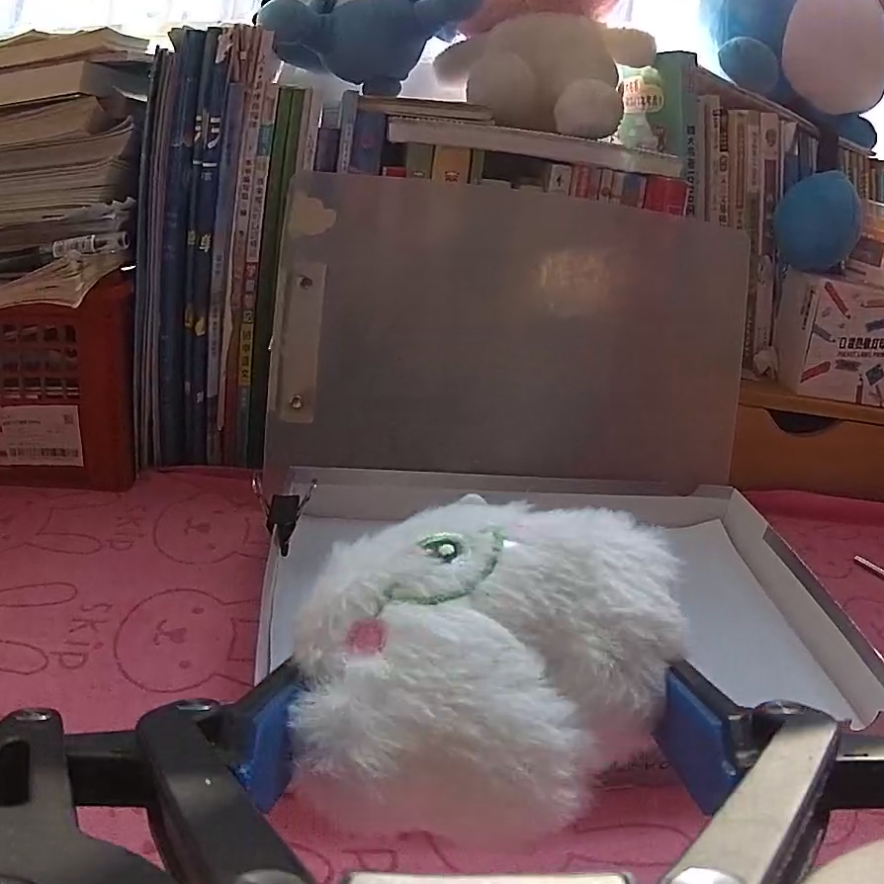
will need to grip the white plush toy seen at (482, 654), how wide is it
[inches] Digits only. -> 2.7
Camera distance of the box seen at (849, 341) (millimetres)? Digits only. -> 528
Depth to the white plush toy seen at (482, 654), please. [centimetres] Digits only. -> 12.6
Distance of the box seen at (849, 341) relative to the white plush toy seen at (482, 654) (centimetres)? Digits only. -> 51.5
